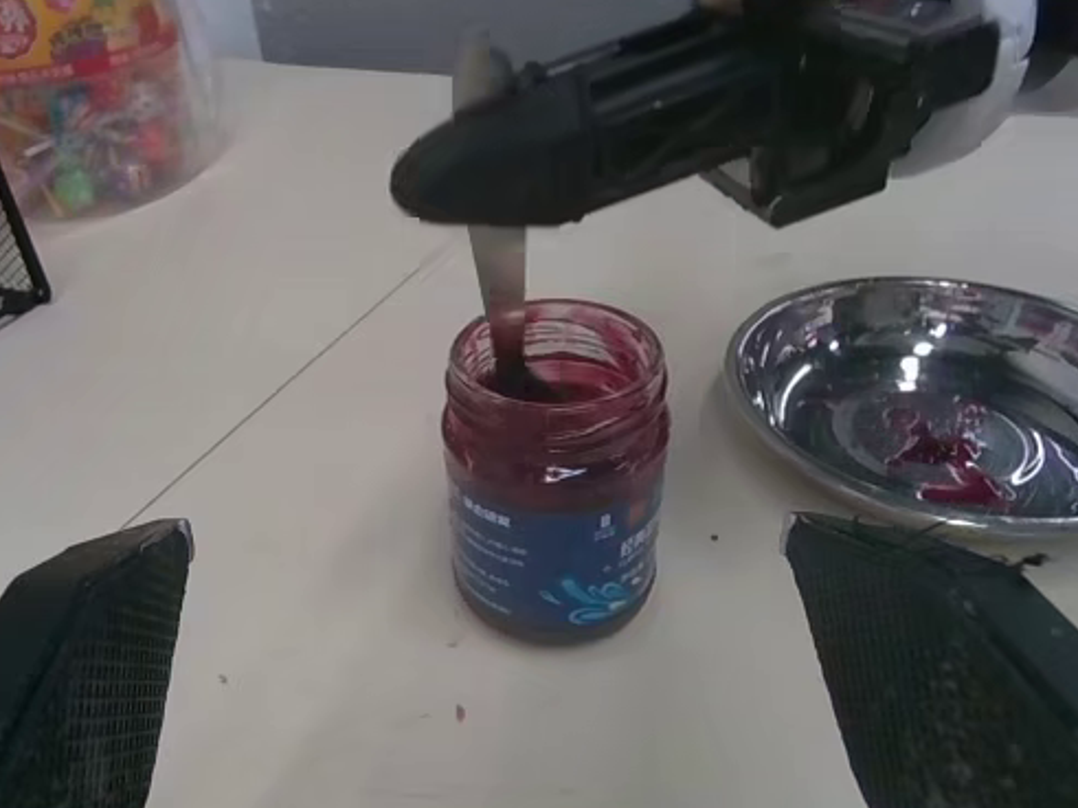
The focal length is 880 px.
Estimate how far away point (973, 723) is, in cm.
6.9
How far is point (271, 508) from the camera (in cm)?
29.6
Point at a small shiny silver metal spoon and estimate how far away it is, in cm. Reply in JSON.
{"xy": [486, 73], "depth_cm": 17.2}
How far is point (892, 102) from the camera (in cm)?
15.5
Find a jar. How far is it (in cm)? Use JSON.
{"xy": [554, 475], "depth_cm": 19.7}
